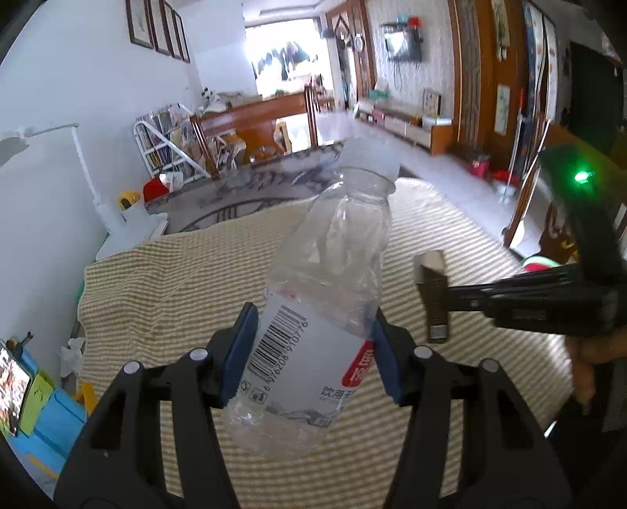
Looking at the point at 272,67 and the point at 421,186, the camera sits closer to the point at 421,186.
The camera is separated from the point at 130,161 by 0.8 m.
The point at 242,324 and the point at 347,67 are 5.3 m apart.
The camera depth at the point at 347,67 is 3.8 m.
The point at 242,324 sits 0.1 m from the camera.
